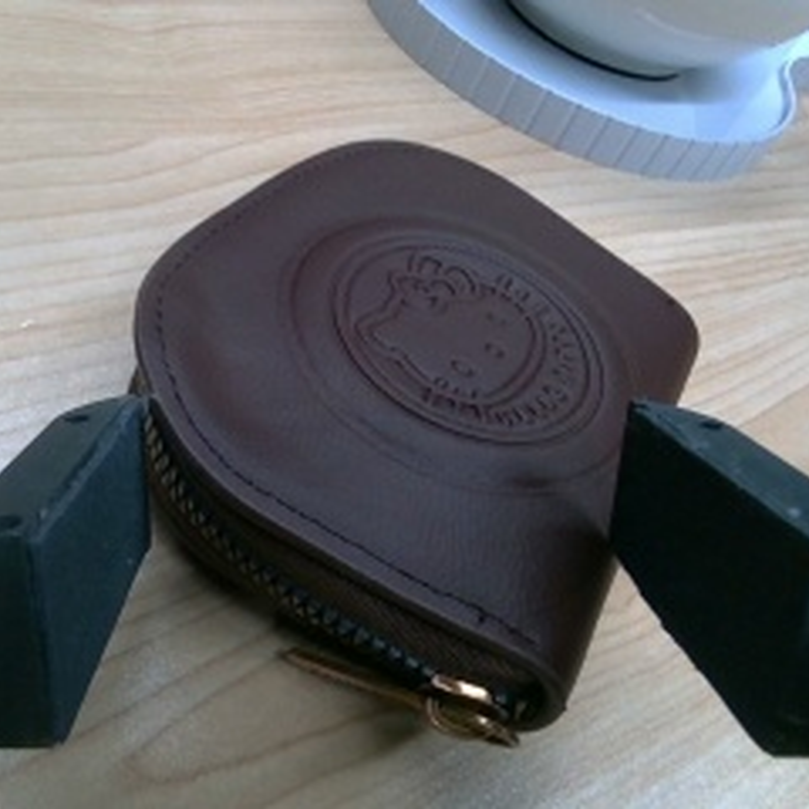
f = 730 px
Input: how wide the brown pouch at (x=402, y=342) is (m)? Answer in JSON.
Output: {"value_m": 0.078}
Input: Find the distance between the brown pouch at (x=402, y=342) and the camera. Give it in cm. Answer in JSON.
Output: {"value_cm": 11.9}
